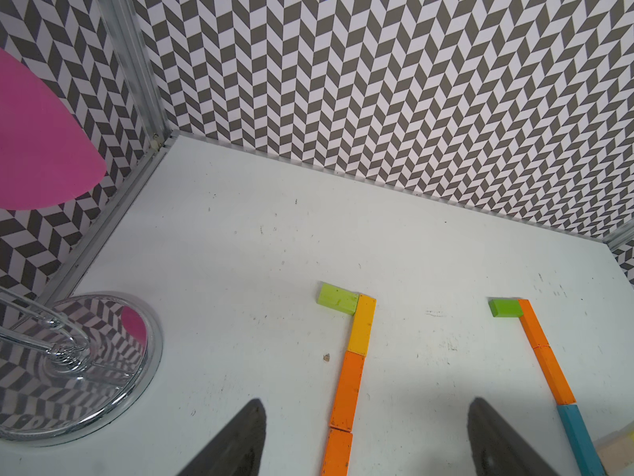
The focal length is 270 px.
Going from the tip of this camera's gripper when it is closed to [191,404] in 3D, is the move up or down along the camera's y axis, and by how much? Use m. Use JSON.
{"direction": "down", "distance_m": 0.127}

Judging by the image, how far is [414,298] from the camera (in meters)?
0.452

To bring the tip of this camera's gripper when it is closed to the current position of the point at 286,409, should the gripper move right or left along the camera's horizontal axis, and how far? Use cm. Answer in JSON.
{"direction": "left", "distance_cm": 5.0}

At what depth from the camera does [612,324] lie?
1.594 feet

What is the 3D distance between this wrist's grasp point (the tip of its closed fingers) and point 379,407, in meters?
0.306

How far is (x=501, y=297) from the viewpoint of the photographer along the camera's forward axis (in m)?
0.485

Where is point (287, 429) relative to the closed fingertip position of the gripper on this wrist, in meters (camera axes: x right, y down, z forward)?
(-0.048, 0.162, 0.227)

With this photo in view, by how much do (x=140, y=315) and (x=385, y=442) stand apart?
1.117ft

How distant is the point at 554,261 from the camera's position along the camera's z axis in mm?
573

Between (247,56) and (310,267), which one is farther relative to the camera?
(247,56)

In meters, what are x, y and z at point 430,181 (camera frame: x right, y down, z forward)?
(0.274, -0.124, 0.608)

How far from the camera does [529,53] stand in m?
0.421

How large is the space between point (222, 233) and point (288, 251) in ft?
0.366

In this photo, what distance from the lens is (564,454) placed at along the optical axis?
329 millimetres

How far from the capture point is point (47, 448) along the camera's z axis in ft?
0.961

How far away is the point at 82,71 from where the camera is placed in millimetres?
425

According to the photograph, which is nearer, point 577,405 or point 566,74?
point 577,405

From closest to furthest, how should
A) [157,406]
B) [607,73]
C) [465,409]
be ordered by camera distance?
[157,406] < [465,409] < [607,73]

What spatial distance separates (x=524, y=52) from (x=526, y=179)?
26.2cm

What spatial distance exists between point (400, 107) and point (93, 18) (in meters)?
0.471

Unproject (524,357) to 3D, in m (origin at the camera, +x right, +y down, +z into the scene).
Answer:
(0.367, 0.198, 0.413)

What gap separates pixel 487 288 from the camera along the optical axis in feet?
1.616

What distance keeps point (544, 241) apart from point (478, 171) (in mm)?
256

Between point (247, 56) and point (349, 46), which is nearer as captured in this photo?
point (349, 46)

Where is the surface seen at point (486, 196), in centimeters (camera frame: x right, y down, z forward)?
(42.3, -9.7, 61.1)

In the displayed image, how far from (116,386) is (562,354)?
2.250ft

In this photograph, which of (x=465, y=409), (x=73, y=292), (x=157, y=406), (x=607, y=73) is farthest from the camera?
(x=607, y=73)
